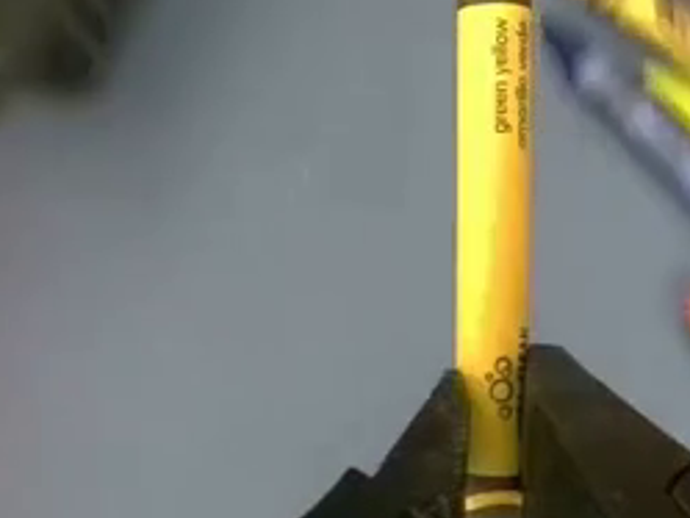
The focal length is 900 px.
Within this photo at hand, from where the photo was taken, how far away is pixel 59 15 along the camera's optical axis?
5.27 inches

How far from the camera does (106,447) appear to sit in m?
0.171

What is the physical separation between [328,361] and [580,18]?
81mm

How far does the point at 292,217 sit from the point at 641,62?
0.237 feet

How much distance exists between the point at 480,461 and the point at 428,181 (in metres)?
0.087

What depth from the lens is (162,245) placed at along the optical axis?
17.3 centimetres

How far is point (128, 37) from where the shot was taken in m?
0.177

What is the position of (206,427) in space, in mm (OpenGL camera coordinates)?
(-26, -32, -170)

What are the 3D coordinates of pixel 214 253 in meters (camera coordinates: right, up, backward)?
(-0.025, 0.001, -0.172)

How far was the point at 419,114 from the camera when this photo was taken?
17.0 centimetres

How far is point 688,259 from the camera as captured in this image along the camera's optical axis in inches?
6.43

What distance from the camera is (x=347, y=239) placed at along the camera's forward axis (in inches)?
6.68

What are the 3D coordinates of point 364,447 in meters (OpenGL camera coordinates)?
(0.004, -0.035, -0.166)

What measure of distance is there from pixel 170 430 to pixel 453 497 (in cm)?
10.9

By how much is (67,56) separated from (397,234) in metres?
0.066

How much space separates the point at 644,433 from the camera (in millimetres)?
81

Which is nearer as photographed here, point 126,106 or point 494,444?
point 494,444

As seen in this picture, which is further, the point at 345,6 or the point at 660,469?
the point at 345,6

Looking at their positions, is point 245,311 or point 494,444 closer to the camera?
point 494,444

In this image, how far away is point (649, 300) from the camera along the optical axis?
163 mm
